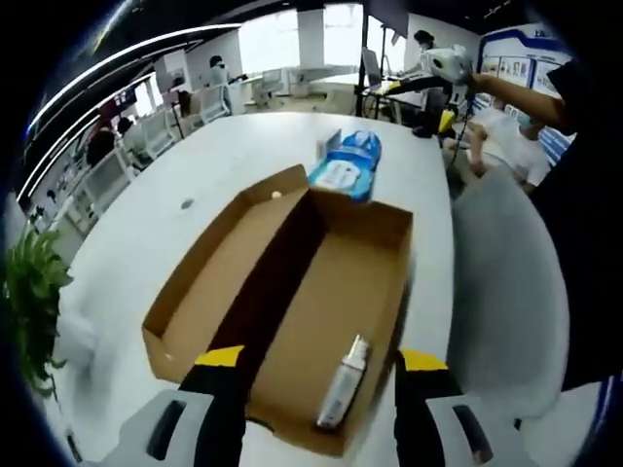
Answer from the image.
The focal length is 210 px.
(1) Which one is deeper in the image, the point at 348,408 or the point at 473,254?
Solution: the point at 473,254
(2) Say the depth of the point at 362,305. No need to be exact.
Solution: 28 cm
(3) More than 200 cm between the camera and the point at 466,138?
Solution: no
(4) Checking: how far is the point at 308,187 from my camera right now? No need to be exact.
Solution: 29 cm
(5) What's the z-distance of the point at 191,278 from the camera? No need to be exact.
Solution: 28 cm
